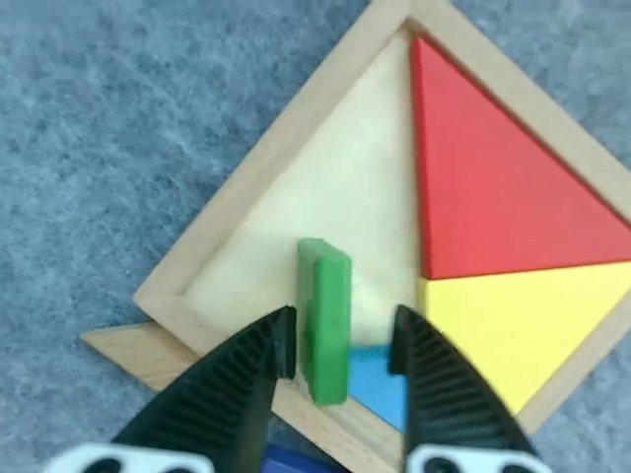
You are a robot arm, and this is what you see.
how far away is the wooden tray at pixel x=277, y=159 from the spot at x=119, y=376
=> ~9.1 cm
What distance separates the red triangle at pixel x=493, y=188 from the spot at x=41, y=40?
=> ~14.3 cm
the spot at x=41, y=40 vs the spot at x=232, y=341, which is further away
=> the spot at x=41, y=40
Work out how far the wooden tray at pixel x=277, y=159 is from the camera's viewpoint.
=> ~12.7 cm
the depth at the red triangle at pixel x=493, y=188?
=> ~13.0 cm
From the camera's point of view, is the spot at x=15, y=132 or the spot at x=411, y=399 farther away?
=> the spot at x=15, y=132
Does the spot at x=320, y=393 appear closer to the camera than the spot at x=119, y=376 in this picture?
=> yes
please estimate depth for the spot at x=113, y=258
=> ~14.5 cm
